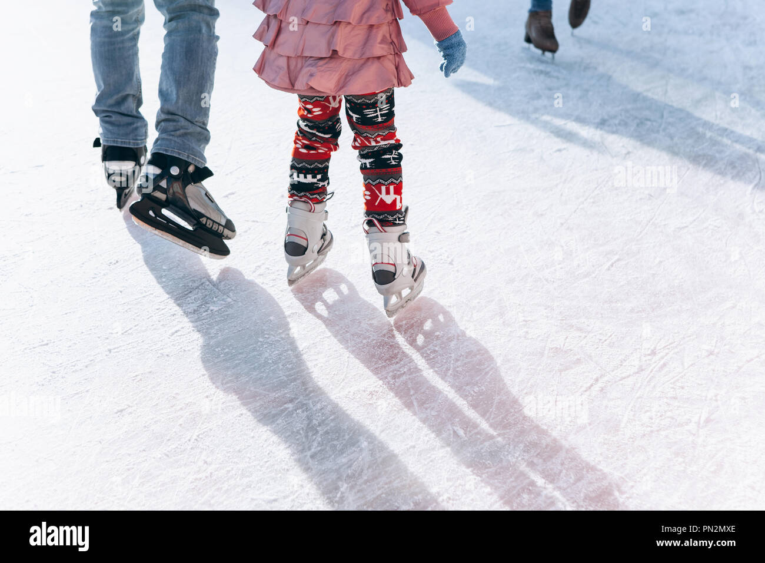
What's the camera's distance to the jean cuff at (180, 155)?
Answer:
2.69 meters
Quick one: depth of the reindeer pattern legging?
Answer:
2.65 meters
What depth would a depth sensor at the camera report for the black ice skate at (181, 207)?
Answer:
2.68 meters
